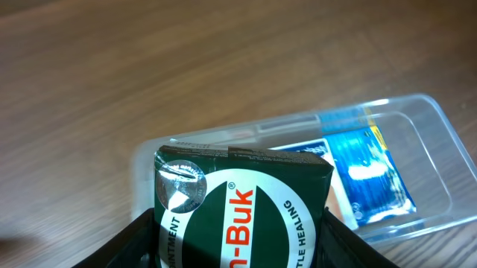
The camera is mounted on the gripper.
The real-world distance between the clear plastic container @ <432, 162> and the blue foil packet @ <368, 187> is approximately 139 mm.
